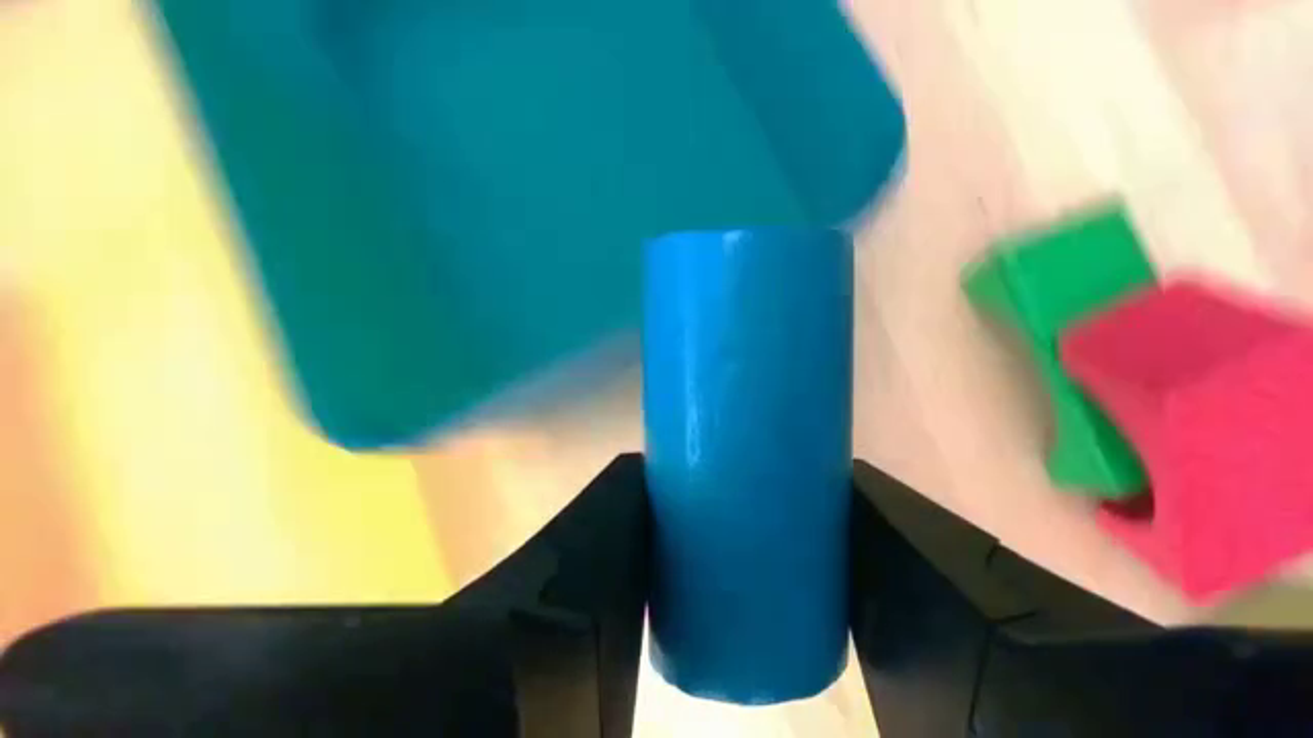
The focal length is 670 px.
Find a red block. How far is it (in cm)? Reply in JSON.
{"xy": [1192, 359], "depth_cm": 12.4}
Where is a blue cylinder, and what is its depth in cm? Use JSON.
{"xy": [745, 288], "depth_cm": 7.6}
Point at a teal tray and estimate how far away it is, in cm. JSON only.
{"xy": [462, 142], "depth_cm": 20.8}
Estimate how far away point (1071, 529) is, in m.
0.17
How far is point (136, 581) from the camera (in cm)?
20.4
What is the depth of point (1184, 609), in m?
0.17
